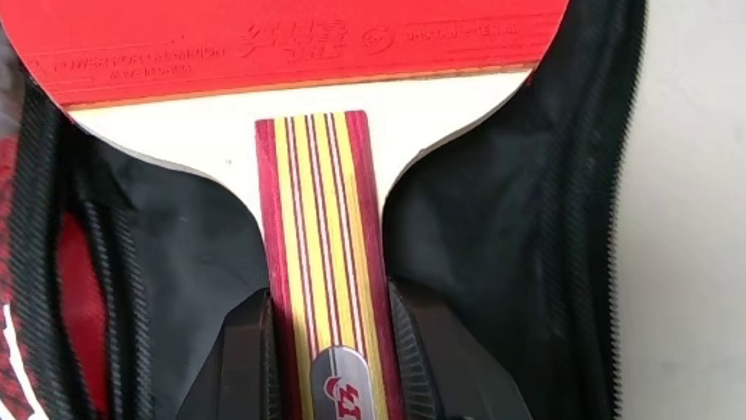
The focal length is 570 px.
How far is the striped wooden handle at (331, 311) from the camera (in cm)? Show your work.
Real span ≈ 2.4 cm
Opposite edges: (282, 319), (387, 303)
Apparent span = √((387 - 282)² + (319 - 303)²) = 106 px
Distance = focal length × real span / apparent span = 570 × 2.4 / 106 = 12.9 cm
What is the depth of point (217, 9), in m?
0.14
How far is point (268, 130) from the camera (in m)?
0.14
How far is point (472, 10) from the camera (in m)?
0.14
